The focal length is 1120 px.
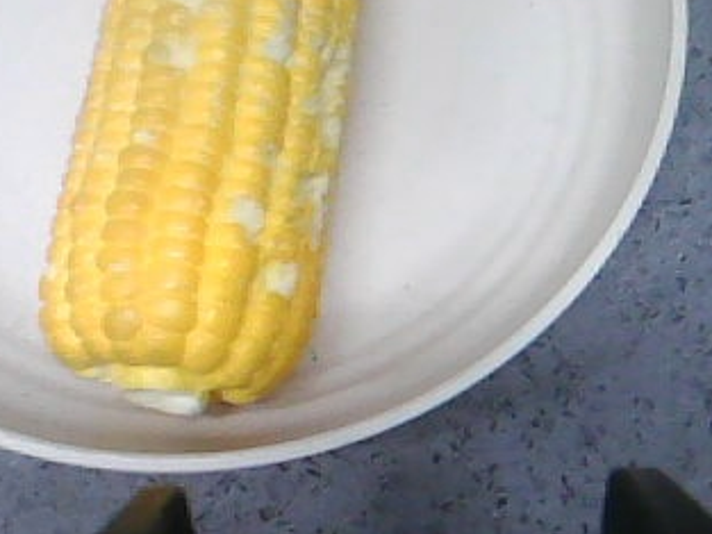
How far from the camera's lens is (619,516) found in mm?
110

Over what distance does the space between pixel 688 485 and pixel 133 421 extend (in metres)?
0.105

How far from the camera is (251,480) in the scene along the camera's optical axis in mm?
216

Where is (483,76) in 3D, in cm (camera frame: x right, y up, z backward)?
(2.7, 4.1, -24.1)

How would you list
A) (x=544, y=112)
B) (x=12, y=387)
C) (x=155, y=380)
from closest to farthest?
(x=155, y=380) < (x=12, y=387) < (x=544, y=112)

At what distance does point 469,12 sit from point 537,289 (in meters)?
0.072

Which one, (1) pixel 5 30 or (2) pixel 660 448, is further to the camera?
(1) pixel 5 30

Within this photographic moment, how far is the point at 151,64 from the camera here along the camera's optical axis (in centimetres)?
19.2

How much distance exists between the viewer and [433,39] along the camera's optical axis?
24.5 centimetres

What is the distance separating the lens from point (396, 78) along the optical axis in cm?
24.2

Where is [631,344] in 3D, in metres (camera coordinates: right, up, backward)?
(0.055, -0.016, -0.224)

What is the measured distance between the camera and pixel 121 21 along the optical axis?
0.198 metres

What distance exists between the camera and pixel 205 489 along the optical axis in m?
0.216

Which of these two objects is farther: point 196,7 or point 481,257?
point 481,257

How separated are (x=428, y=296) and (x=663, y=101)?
0.059 m

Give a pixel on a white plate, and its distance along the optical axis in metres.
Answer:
[606,228], 0.205 metres

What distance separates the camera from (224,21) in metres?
0.194
